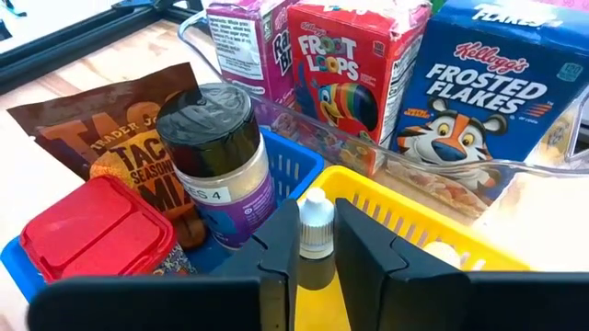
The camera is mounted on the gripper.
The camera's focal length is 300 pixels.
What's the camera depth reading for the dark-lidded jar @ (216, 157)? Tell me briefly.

The dark-lidded jar @ (216, 157) sits 12.8 cm from the camera.

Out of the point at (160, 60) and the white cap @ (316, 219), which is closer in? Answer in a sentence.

Comparing the point at (160, 60) with the white cap @ (316, 219), the nearer to the camera is the white cap @ (316, 219).

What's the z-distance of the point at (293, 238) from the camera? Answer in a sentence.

The camera sees the point at (293, 238) at a depth of 7.5 cm.

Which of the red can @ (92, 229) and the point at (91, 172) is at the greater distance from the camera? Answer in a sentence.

Between the red can @ (92, 229) and the point at (91, 172), the more distant from the lens is the point at (91, 172).

